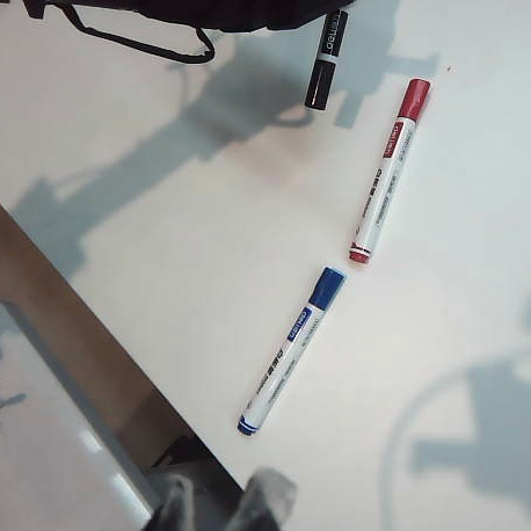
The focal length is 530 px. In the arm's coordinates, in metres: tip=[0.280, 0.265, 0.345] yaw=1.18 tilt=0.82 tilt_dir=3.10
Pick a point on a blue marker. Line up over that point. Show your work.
Blue marker: at (329, 281)
Where the gripper would land: (408, 413)
Error right in the picture ≈ -0.052 m
Error up in the picture ≈ 0.095 m
Picture right, in the arm's axes = (cos(yaw), sin(yaw)) = (cos(1.18), sin(1.18)) = (0.381, 0.925)
Picture up, in the arm's axes = (-sin(yaw), cos(yaw)) = (-0.925, 0.381)
Move = error right · picture right + error up · picture up = -0.052 · (0.381, 0.925) + 0.095 · (-0.925, 0.381) = (-0.108, -0.012) m
New position = tip + move = (0.280, 0.265) + (-0.108, -0.012) = (0.172, 0.253) m
Length of the move = √((-0.108)² + (-0.012)²) = 0.109 m
Lined up to begin with (within 0.02 m)? 0.109 ≥ 0.02, so no
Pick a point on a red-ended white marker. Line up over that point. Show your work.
Red-ended white marker: at (399, 139)
Where the gripper would land: (408, 413)
Error right in the picture ≈ 0.002 m
Error up in the picture ≈ 0.200 m
Picture right, in the arm's axes = (cos(yaw), sin(yaw)) = (cos(1.18), sin(1.18)) = (0.381, 0.925)
Picture up, in the arm's axes = (-sin(yaw), cos(yaw)) = (-0.925, 0.381)
Move = error right · picture right + error up · picture up = 0.002 · (0.381, 0.925) + 0.200 · (-0.925, 0.381) = (-0.184, 0.078) m
New position = tip + move = (0.280, 0.265) + (-0.184, 0.078) = (0.096, 0.343) m
Length of the move = √((-0.184)² + 0.078²) = 0.200 m
Lined up to begin with (within 0.02 m)? 0.200 ≥ 0.02, so no
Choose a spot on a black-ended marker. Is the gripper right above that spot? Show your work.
Black-ended marker: at (333, 34)
Where the gripper would land: (408, 413)
Error right in the picture ≈ -0.032 m
Error up in the picture ≈ 0.250 m
Picture right, in the arm's axes = (cos(yaw), sin(yaw)) = (cos(1.18), sin(1.18)) = (0.381, 0.925)
Picture up, in the arm's axes = (-sin(yaw), cos(yaw)) = (-0.925, 0.381)
Move = error right · picture right + error up · picture up = -0.032 · (0.381, 0.925) + 0.250 · (-0.925, 0.381) = (-0.243, 0.066) m
New position = tip + move = (0.280, 0.265) + (-0.243, 0.066) = (0.037, 0.331) m
Length of the move = √((-0.243)² + 0.066²) = 0.252 m
Lined up (within 0.02 m)? 0.252 ≥ 0.02, so no
